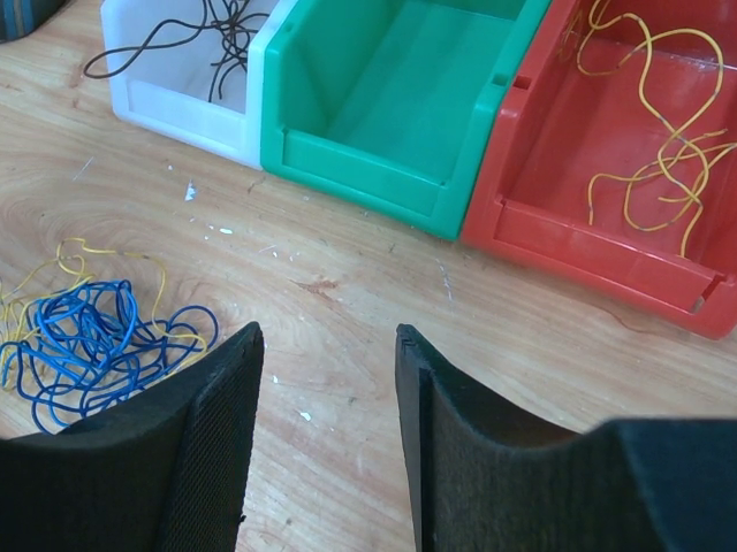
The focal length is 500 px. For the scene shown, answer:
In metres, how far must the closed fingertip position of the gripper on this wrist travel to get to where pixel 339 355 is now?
0.120

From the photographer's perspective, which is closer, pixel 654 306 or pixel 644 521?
pixel 644 521

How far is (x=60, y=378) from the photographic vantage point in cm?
28.7

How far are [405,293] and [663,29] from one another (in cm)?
21.0

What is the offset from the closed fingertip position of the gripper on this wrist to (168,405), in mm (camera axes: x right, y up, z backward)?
(-23, -4, 65)

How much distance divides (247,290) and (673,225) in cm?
23.2

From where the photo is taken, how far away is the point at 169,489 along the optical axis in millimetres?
71

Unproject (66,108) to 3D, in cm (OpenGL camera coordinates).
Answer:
(-23.5, 13.0, -37.2)

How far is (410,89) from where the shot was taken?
319 mm

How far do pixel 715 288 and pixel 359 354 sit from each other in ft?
0.531

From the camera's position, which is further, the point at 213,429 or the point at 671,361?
the point at 671,361

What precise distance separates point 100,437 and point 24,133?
40.7cm

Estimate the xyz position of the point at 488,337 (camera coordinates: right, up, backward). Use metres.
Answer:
(0.062, -0.032, -0.257)

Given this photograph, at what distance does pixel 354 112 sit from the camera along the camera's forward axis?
0.319 metres

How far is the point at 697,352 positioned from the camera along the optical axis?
239 millimetres

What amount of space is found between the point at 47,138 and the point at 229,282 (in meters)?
0.206

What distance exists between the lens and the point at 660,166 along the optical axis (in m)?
0.270

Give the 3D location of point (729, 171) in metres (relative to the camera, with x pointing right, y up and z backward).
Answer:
(0.183, 0.053, -0.256)

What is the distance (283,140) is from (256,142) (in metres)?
0.018

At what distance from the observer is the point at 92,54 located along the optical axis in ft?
1.279

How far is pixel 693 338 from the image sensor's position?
24.1 centimetres

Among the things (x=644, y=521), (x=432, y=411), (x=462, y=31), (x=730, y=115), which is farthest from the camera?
(x=462, y=31)

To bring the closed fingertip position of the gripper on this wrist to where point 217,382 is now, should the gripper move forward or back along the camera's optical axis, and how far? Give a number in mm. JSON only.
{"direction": "back", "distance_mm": 52}

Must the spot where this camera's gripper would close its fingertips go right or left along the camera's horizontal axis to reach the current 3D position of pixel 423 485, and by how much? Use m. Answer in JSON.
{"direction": "right", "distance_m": 0.022}

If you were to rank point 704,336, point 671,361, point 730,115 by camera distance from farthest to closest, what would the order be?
point 730,115, point 671,361, point 704,336

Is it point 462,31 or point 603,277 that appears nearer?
point 603,277

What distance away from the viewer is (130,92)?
306mm
